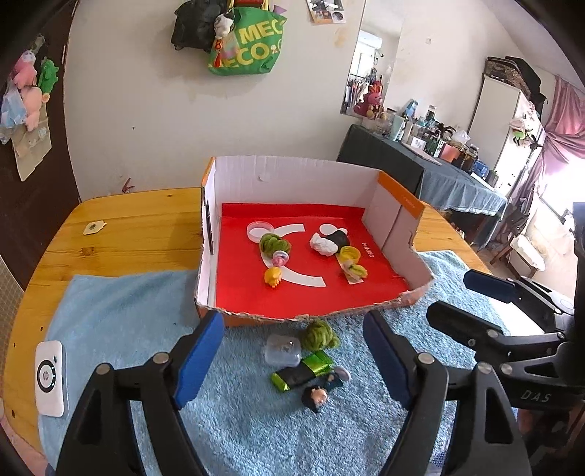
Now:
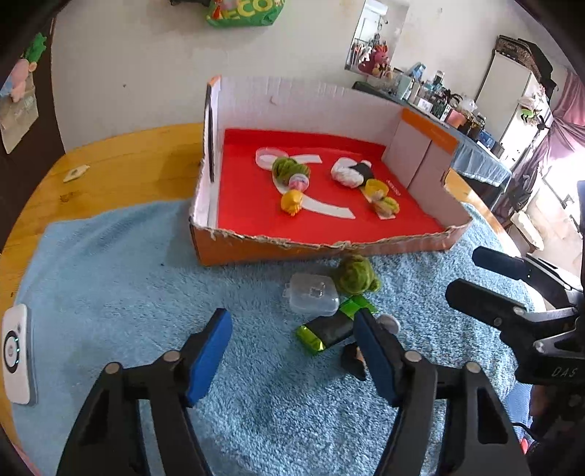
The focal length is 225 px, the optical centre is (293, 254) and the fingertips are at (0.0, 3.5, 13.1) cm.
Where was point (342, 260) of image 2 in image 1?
[307, 324]
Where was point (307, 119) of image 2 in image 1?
[292, 191]
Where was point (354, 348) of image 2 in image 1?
[311, 389]
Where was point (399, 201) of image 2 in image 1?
[368, 266]
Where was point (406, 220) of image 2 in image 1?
[372, 283]
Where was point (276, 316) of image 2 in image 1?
[257, 365]
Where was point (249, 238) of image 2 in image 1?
[235, 314]
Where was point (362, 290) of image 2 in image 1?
[319, 348]
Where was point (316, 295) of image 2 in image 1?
[286, 351]
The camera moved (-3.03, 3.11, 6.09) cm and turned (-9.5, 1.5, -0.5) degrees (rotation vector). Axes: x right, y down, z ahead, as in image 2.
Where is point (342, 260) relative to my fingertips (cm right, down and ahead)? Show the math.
In image 1: (307, 324)
Lens distortion: small
Without the rotation = (307, 324) rotated by (9.5, -1.5, 0.5) degrees = (300, 285)
Parallax in x = 300 - 342 = -42 px
Pixels from centre = 300 - 293 = 7 px
Depth = (focal length * move right - pixels from centre * move ahead) / parallax = (225 * (-3.03) - 7 * 6.09) / (-42) = (-681.75 - 42.63) / (-42) = -724.38 / (-42) = 17.2 cm
Right of the camera = (x - centre x) * depth / focal length = (342 - 293) * 17.2 / 225 = 3.7 cm
Down from the camera = (y - centre y) * depth / focal length = (260 - 254) * 17.2 / 225 = 0.5 cm
Offset = (right, down, depth) - fingertips = (3.7, 0.5, 17.2) - (0.0, 3.5, 13.1) = (3.7, -3.0, 4.1) cm
Between the fingers? no
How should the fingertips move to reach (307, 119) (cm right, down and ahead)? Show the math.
In image 1: (292, 191)
Lens distortion: too large to triangulate
Estimated depth: about 27.6 cm
Right of the camera: about 2.0 cm
Down from the camera: about -19.0 cm
Offset = (right, down, depth) - fingertips = (2.0, -19.0, 27.6) - (0.0, 3.5, 13.1) = (2.0, -22.5, 14.5) cm
Between the fingers? no
